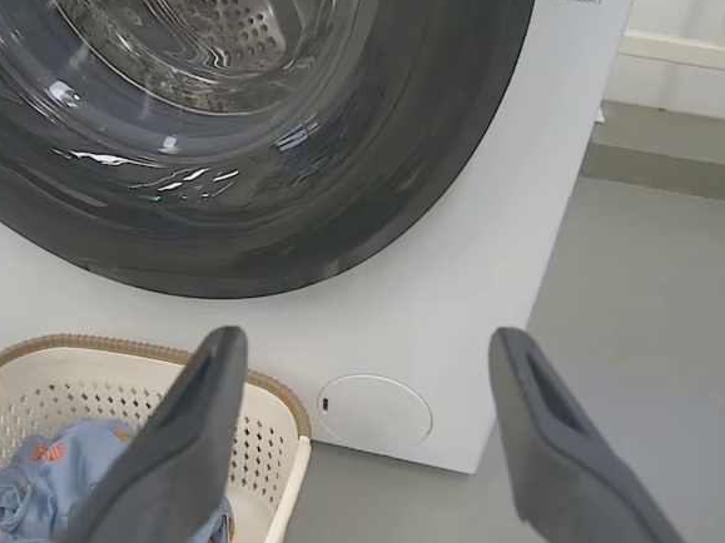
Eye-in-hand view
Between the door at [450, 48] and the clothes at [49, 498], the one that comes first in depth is the door.
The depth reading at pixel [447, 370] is 50.1 centimetres.
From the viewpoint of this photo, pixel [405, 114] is 34.1 centimetres away.
